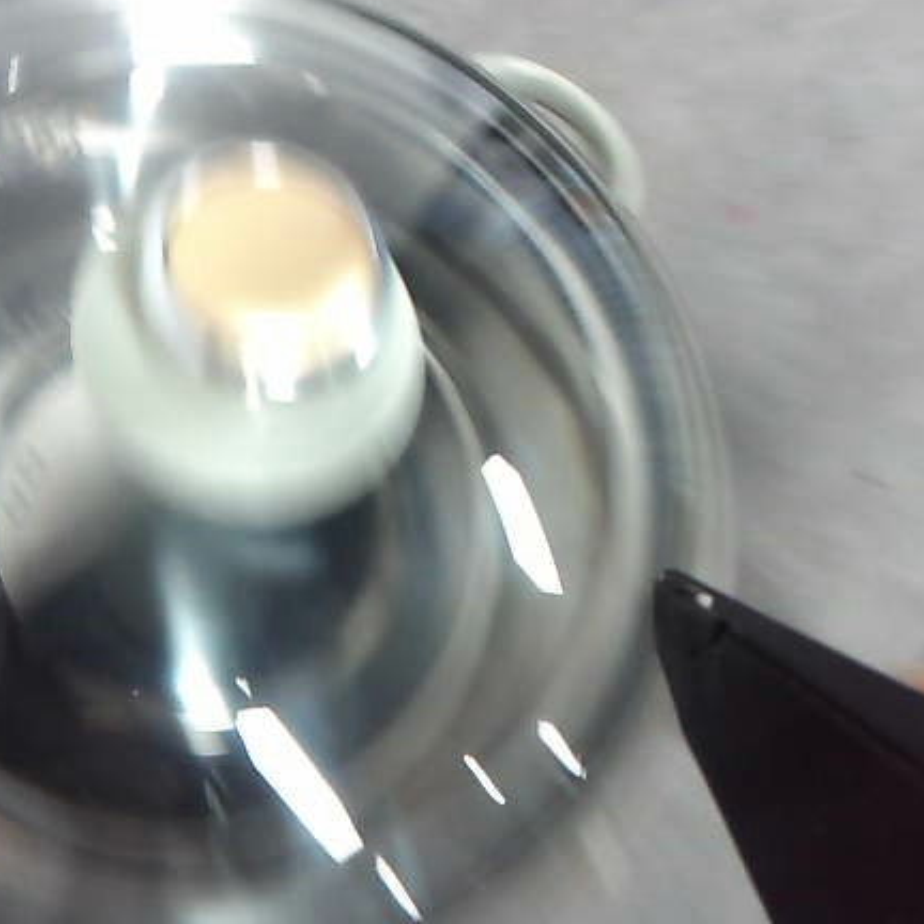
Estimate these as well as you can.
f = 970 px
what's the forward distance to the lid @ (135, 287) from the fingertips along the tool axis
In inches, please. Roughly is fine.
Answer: around 3 in
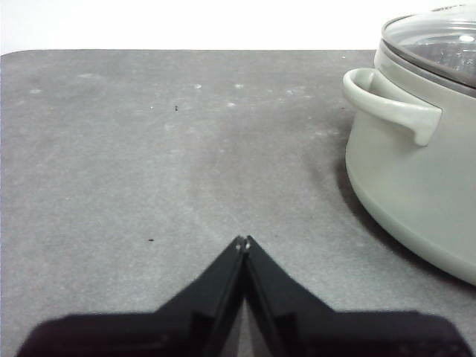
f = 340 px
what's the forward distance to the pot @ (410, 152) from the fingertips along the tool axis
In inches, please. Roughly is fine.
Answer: around 4 in
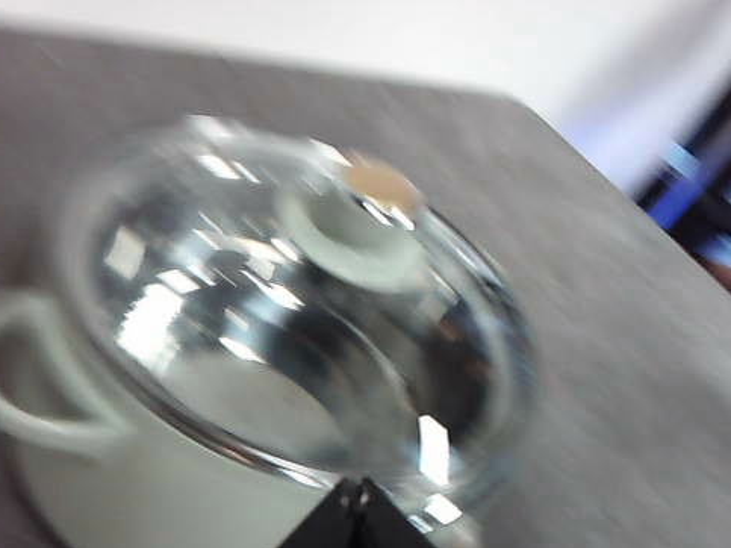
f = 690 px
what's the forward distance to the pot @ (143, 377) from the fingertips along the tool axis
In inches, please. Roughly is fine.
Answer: around 5 in
